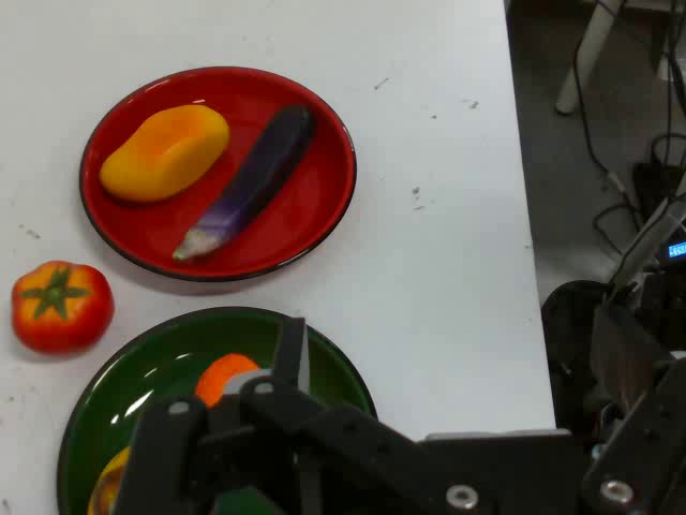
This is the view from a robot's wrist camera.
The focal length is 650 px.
please estimate depth for the point at 147,81
[cm] Round it. Answer in JSON.
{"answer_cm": 69}
What is the depth value of the point at 503,62 in cm? Round it. Answer in JSON.
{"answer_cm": 72}
Along the viewing direction, how far away is the point at 639,318 in cm? Round it. Answer in JSON.
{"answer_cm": 86}
Which one is farther, camera-wise: the point at 254,321 or the point at 578,102? Answer in JSON.
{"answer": "point at 578,102"}
Q: distance between the point at 639,318 and the point at 503,62 in cm? Round it. Answer in JSON.
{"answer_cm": 39}
Would you say the point at 411,158 lies more than 140 centimeters from where the camera is? Answer in JSON.
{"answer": false}
distance from camera to the point at 492,428 in cm? Round it. Answer in JSON.
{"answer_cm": 51}
